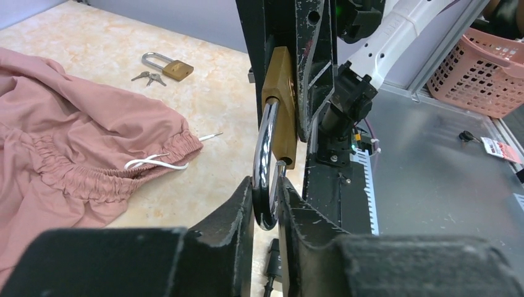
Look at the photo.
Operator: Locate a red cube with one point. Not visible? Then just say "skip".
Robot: skip
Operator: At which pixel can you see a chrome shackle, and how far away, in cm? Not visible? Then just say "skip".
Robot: (264, 148), 13 centimeters
